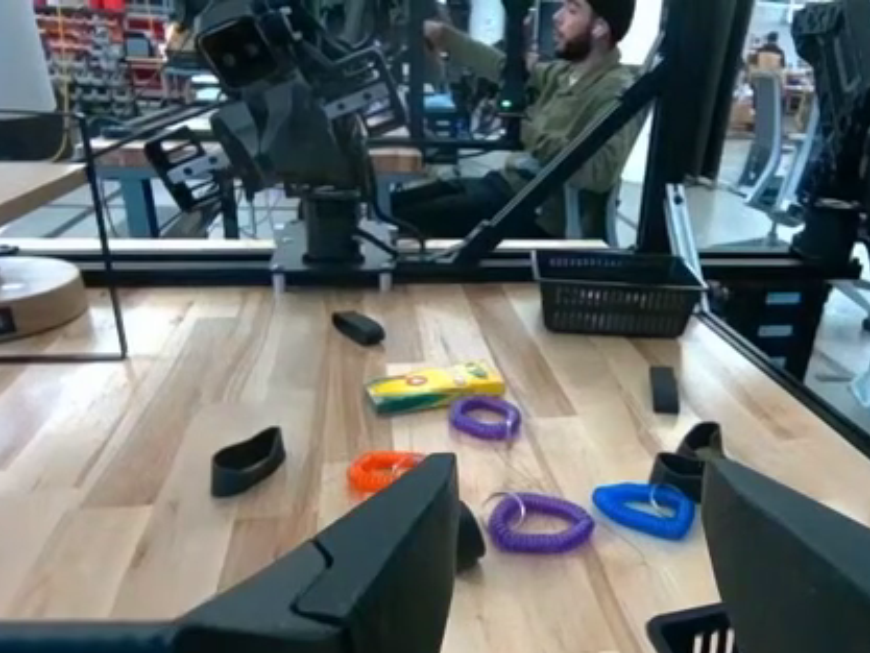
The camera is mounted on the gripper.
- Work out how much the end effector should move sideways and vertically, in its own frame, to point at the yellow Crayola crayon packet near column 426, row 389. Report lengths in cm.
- 8.0 cm left and 11.5 cm down.
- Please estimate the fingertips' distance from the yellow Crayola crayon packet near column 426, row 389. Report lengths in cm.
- Approximately 38.5 cm.
